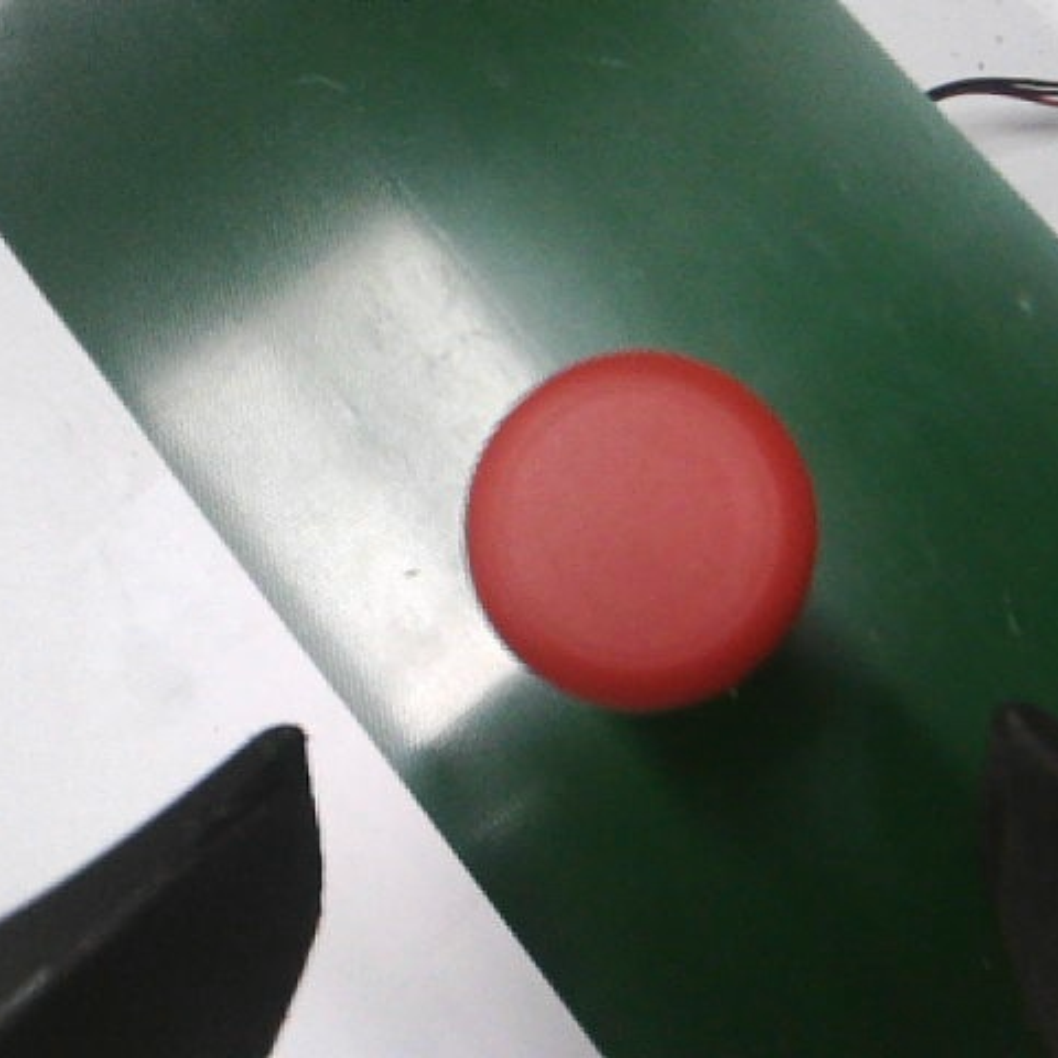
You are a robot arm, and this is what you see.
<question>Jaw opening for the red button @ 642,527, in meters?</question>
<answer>0.03 meters</answer>
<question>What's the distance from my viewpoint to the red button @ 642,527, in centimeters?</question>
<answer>10 centimeters</answer>
